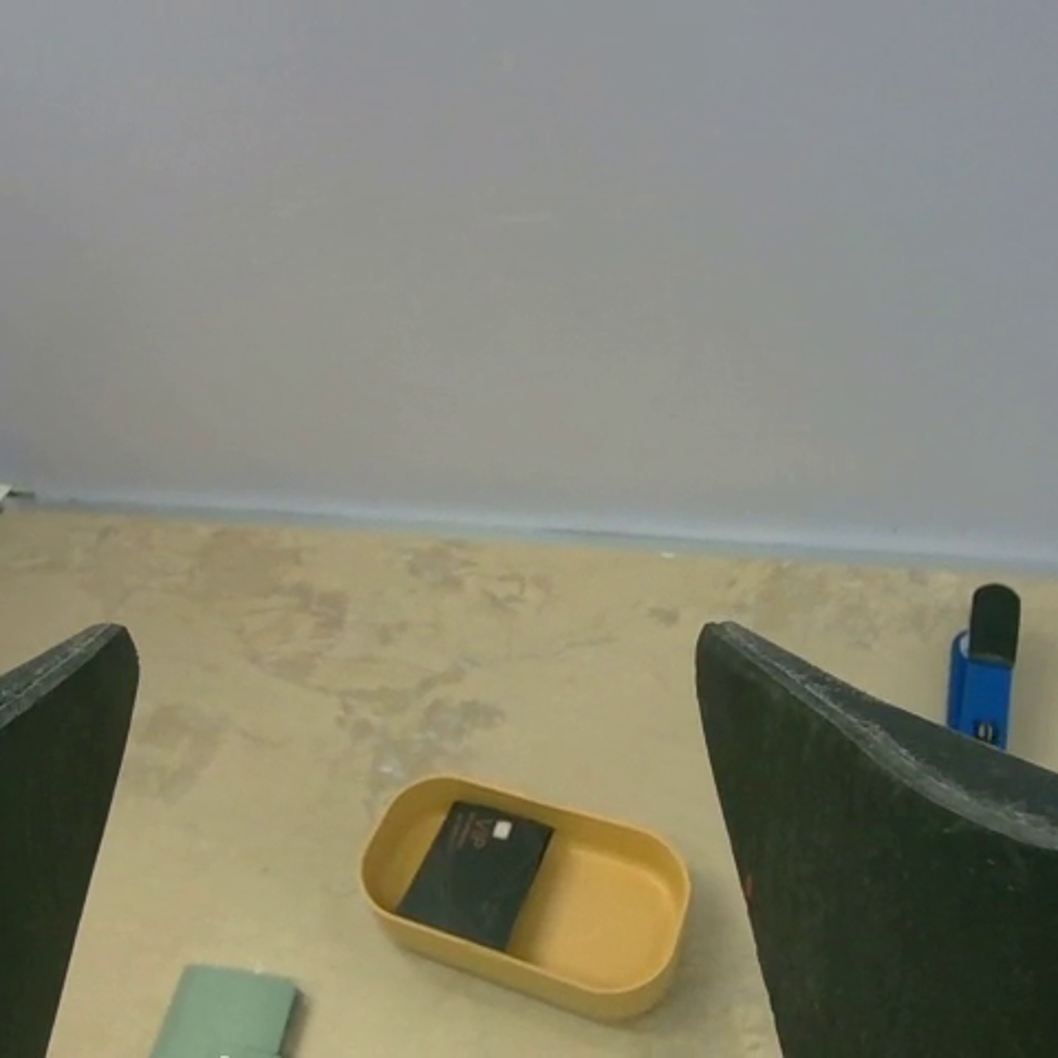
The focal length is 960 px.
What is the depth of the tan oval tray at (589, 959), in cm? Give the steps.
Actual size ≈ 19.2 cm
Opposite edges: (368, 840), (680, 944)
Size in pixels = √((680 - 368)² + (944 - 840)²) = 329 px
Distance from the camera = focal length × actual size / size in pixels = 960 × 19.2 / 329 = 56.0 cm
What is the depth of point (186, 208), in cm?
74.2
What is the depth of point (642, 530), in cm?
80.5
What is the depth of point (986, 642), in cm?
59.4
